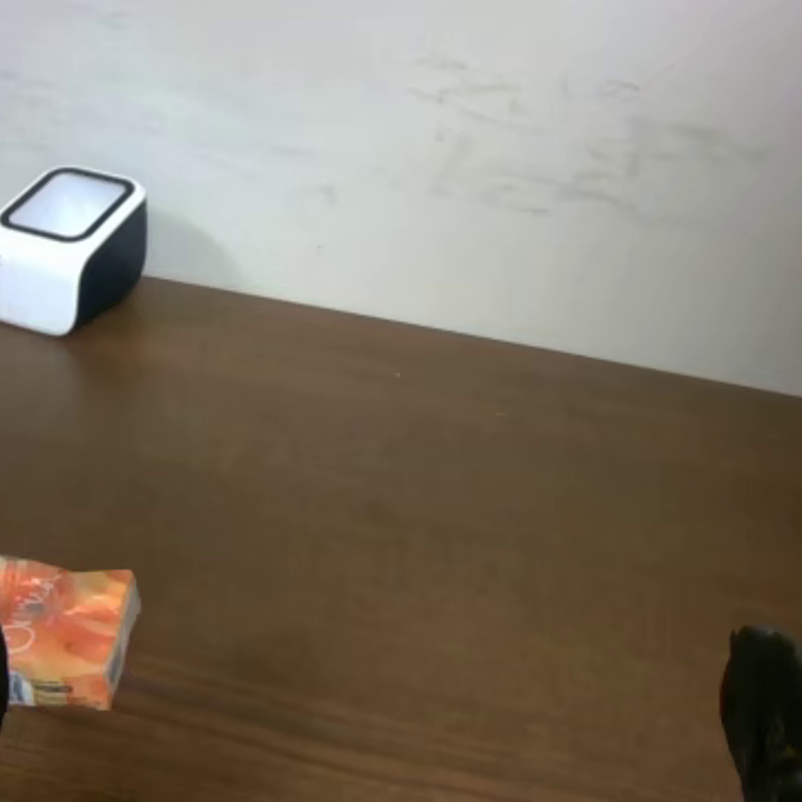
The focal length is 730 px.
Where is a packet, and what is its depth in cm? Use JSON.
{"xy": [68, 610], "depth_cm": 27.6}
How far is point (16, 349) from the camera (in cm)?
49.7
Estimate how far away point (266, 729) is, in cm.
27.4
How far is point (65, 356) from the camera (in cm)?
49.8
